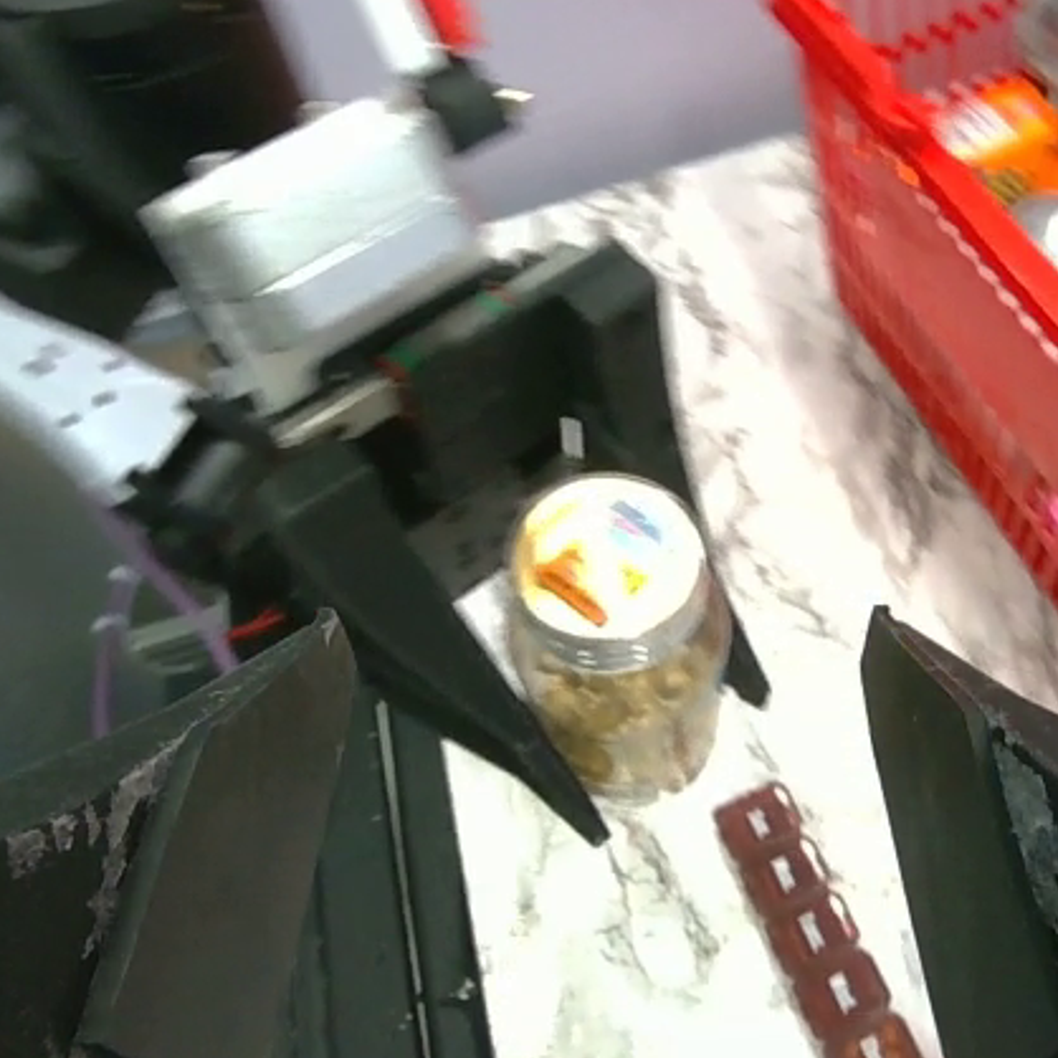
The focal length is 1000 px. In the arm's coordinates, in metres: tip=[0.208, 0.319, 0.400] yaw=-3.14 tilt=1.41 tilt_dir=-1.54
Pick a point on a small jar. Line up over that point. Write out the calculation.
Small jar: at (618, 608)
Where the gripper would land: (737, 959)
Gap right in the picture: about -0.004 m
Gap up in the picture: about 0.024 m
Picture right, in the arm's axes = (cos(yaw), sin(yaw)) = (cos(-3.14), sin(-3.14)) = (-1.000, -0.002)
Picture up, in the arm's axes = (-sin(yaw), cos(yaw)) = (0.002, -1.000)
Move = gap right * picture right + gap up * picture up = -0.004 * (-1.000, -0.002) + 0.024 * (0.002, -1.000) = (0.004, -0.024) m
New position = tip + move = (0.208, 0.319) + (0.004, -0.024) = (0.212, 0.295) m
Length of the move = sqrt(0.004^2 + (-0.024)^2) = 0.024 m
Lined up already (within 0.02 m)? 0.024 >= 0.02, so no
